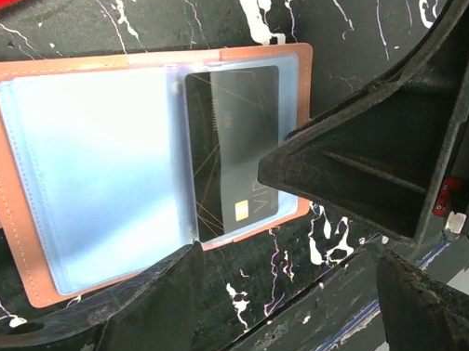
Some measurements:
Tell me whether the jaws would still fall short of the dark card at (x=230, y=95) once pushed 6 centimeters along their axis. Yep.
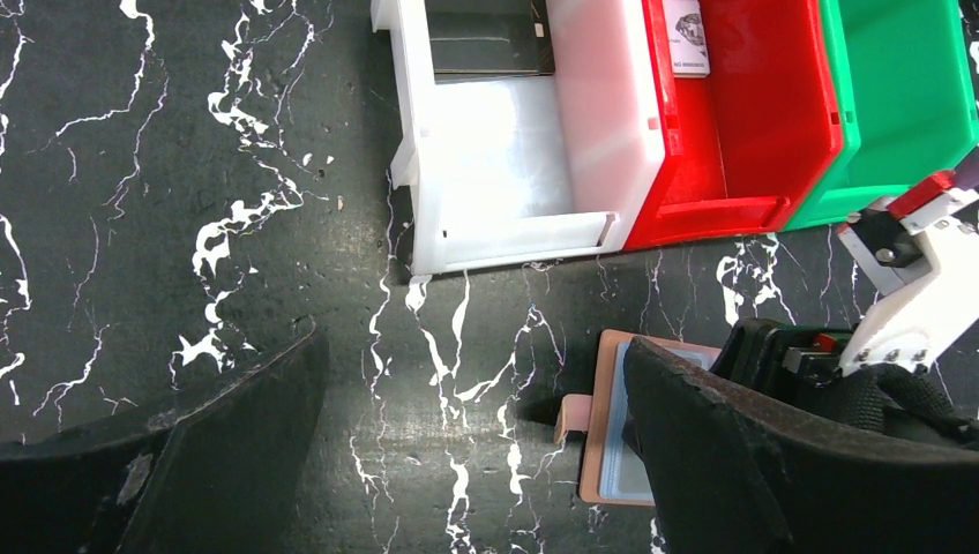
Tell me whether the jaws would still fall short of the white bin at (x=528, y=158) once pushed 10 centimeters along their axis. Yep.
